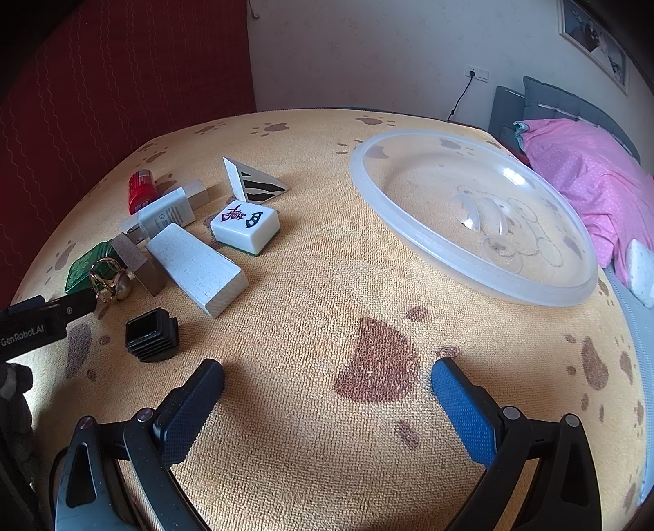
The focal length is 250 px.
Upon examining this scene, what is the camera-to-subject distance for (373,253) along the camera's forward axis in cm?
15.4

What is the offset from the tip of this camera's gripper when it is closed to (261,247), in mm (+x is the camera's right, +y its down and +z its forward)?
(-43, -62, 24)

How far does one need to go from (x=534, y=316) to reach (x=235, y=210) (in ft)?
0.69

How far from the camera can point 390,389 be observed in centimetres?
10.4

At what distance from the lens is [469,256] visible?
0.10 m

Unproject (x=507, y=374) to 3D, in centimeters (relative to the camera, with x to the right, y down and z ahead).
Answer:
(9.4, 4.5, 10.3)

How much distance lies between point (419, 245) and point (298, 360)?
78 millimetres

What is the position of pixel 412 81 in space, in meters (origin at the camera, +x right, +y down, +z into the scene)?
(0.497, -1.230, 1.065)

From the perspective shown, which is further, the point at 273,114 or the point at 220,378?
the point at 273,114

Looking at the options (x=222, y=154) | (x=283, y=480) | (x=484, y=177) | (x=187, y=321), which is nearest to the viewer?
(x=283, y=480)

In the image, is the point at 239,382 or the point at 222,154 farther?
the point at 222,154

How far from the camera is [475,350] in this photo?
0.11 m

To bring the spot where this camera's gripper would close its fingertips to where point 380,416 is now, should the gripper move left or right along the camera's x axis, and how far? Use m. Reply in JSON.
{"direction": "right", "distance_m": 0.021}

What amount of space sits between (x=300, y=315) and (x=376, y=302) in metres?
0.04

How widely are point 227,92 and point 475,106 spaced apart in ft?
4.76

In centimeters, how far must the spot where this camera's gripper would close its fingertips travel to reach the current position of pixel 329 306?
2.7

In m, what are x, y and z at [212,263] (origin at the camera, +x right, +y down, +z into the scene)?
(-0.066, -0.014, 0.133)

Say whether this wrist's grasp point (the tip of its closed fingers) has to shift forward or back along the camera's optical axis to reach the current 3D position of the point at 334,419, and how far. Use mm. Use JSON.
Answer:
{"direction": "back", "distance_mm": 33}

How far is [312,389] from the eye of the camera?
0.10 meters

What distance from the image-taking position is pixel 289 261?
0.15m

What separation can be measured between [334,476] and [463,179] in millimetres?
273

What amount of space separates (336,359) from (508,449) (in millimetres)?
83

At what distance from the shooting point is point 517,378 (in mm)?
100

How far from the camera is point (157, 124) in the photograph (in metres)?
0.46

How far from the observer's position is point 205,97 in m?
0.67

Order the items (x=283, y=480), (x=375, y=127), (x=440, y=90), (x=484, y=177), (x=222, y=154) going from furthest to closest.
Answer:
(x=440, y=90) → (x=375, y=127) → (x=222, y=154) → (x=484, y=177) → (x=283, y=480)

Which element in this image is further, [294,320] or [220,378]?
[294,320]
